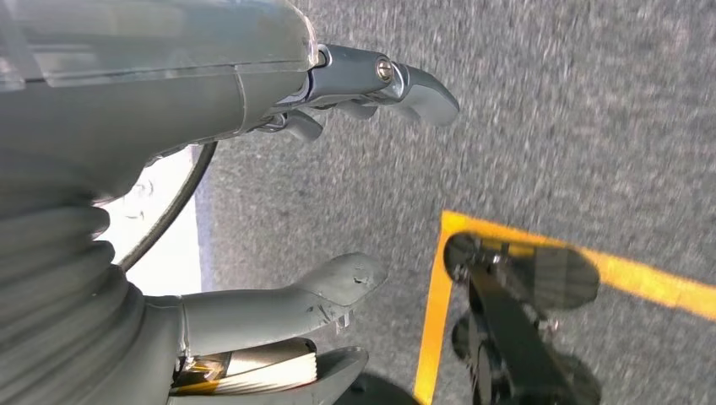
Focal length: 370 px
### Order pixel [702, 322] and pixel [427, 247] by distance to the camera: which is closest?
pixel [702, 322]

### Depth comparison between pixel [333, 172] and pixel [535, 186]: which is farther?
pixel [333, 172]

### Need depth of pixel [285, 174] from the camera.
approximately 52.8 centimetres

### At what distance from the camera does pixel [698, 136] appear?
approximately 25.6 centimetres

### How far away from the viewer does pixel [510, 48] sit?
approximately 32.1 centimetres

